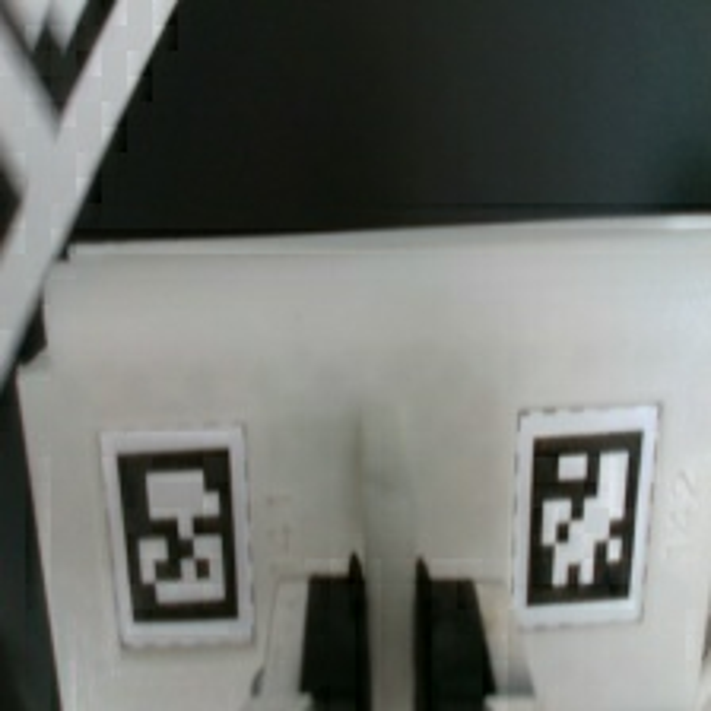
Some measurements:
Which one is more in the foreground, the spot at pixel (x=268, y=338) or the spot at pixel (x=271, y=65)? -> spot at pixel (x=268, y=338)
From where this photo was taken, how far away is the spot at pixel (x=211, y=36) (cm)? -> 14.0
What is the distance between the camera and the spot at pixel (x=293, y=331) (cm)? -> 11.7
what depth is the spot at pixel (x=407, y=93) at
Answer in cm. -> 14.5
